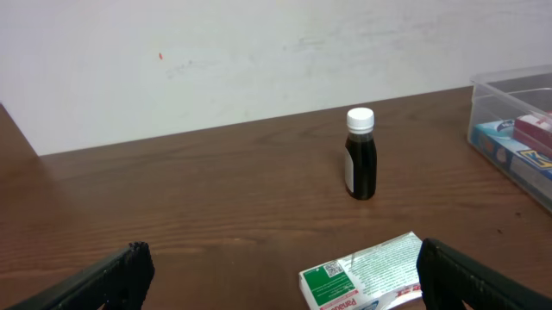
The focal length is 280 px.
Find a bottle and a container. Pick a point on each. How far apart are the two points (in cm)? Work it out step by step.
Bottle: pixel (360, 159), depth ≈ 33.0 cm
Container: pixel (511, 119), depth ≈ 33.3 cm
Difference in the image plane ≈ 18.9 cm
Depth difference = 33.3 - 33.0 = 0.3 cm
Distance = √(difference in the image plane² + depth difference²) = √(18.9² + 0.3²) = 18.9 cm
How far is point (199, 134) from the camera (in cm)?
60.5
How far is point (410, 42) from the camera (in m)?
0.55
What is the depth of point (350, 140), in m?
0.33
